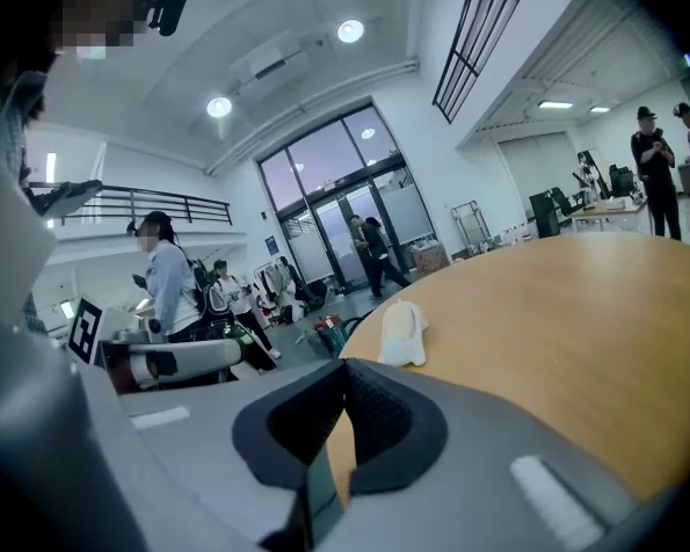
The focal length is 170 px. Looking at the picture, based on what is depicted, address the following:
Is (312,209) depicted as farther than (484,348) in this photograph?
Yes

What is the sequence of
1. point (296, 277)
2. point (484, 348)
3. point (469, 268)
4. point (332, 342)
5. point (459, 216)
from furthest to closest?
point (296, 277), point (459, 216), point (332, 342), point (469, 268), point (484, 348)

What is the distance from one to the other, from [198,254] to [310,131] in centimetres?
392.5

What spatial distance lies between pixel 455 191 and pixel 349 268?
2.805 m

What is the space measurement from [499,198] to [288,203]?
15.518ft

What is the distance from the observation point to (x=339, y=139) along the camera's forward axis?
11.483ft

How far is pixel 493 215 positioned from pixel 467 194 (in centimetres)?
69.8

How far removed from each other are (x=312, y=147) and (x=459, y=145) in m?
3.278

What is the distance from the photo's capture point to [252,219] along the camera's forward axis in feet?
13.009

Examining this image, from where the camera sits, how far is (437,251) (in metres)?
3.207

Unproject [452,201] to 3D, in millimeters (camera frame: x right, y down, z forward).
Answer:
(2181, -1523, 3042)

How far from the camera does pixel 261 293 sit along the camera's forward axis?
388.9cm

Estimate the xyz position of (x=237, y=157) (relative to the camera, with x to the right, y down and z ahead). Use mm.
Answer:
(-2684, -2938, 3450)

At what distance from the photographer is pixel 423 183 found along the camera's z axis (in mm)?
3141

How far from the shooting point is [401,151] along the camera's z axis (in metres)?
3.211

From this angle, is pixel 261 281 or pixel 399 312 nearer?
pixel 399 312

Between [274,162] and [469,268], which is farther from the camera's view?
[274,162]

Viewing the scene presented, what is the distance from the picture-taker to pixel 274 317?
3.948 metres

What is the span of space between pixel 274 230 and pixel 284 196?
2.870ft

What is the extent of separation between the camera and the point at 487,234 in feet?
9.588

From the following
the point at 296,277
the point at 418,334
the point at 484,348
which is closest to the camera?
the point at 484,348

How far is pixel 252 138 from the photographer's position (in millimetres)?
3137

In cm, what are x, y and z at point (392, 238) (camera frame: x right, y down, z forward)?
(105.1, -83.7, 374.0)
